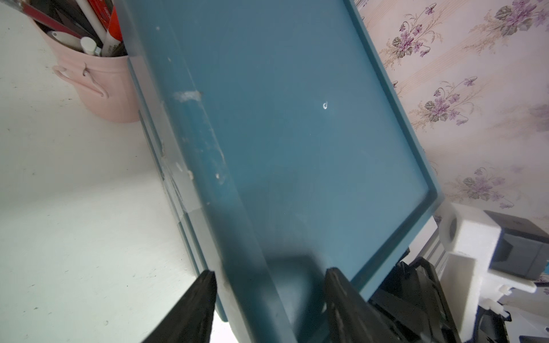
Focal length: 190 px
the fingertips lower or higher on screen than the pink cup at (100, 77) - lower
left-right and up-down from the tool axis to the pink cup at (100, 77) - left 16.6 cm; up 7.8 cm
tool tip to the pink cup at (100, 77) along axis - 14.2 cm
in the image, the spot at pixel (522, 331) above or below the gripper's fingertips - below
